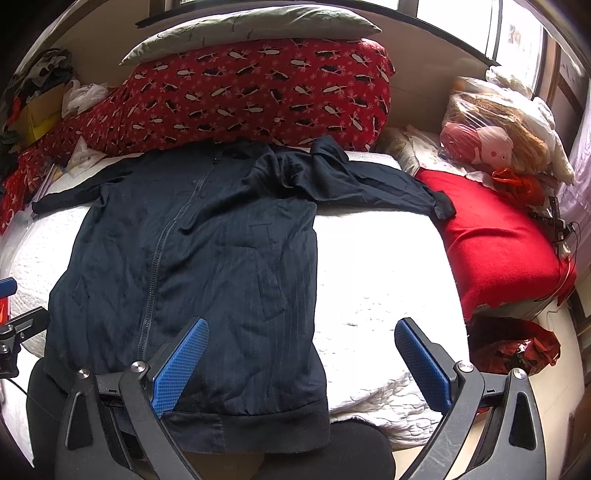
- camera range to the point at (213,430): 16.2 cm
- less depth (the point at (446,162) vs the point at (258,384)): the point at (258,384)
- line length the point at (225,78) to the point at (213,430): 68.6 cm
